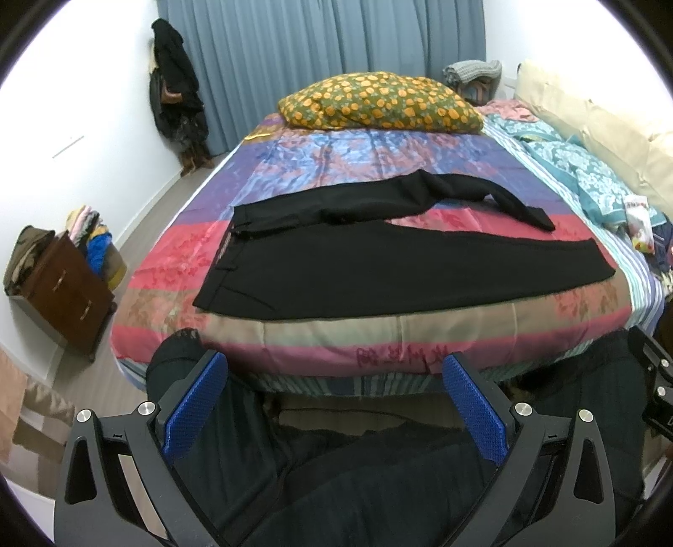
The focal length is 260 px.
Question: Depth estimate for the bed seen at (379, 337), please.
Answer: 36.1 centimetres.

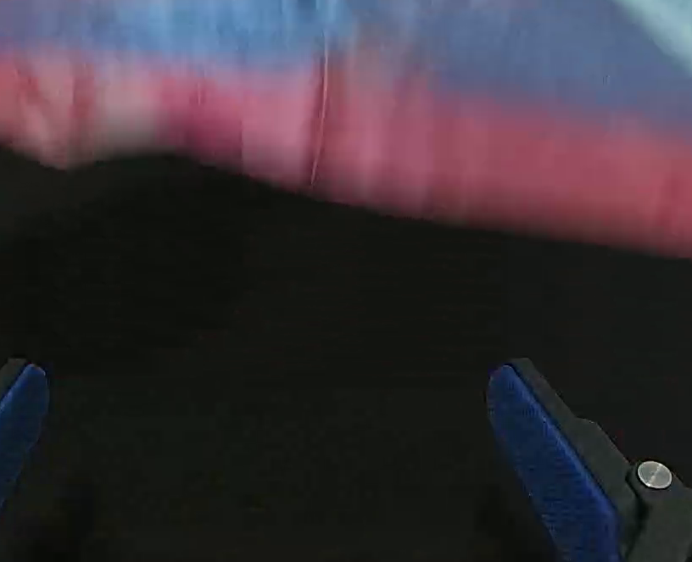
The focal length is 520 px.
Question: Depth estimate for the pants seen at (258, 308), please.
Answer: 17.5 centimetres.

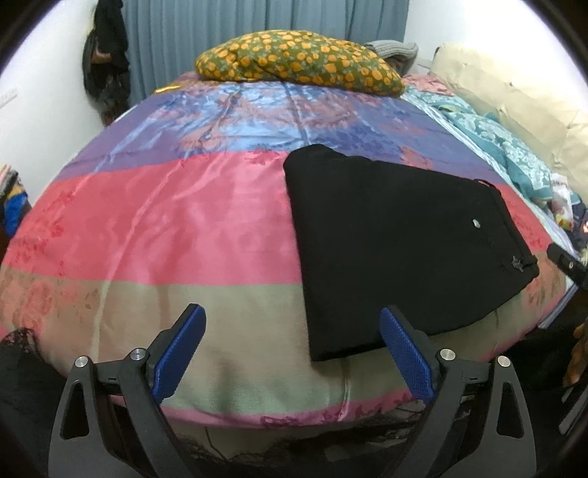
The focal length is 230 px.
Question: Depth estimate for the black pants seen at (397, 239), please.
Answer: 18.6 centimetres.

